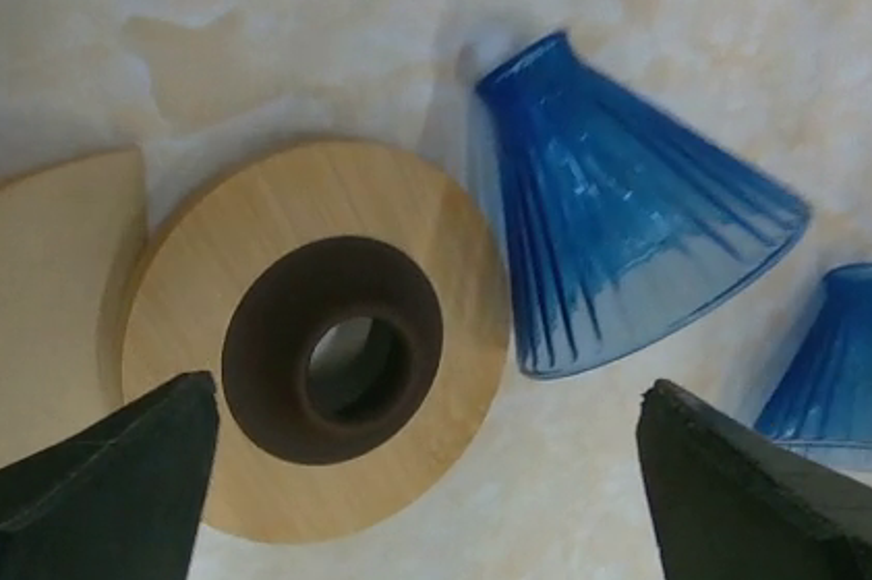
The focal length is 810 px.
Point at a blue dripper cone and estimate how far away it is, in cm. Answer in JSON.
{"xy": [638, 226], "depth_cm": 22.3}
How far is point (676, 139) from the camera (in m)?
0.229
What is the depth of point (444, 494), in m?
0.280
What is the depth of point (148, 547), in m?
0.116
